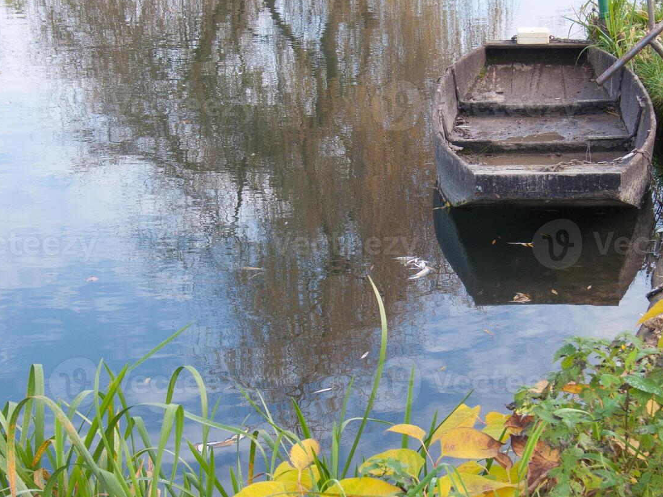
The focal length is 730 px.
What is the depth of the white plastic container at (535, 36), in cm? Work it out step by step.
Edges: (516, 36), (550, 36)
True size ≈ 38.2 cm
Size in pixels = 550 - 516 = 34 px
Depth = focal length · true size / size in pixels = 730 · 38.2 / 34 = 820.2 cm
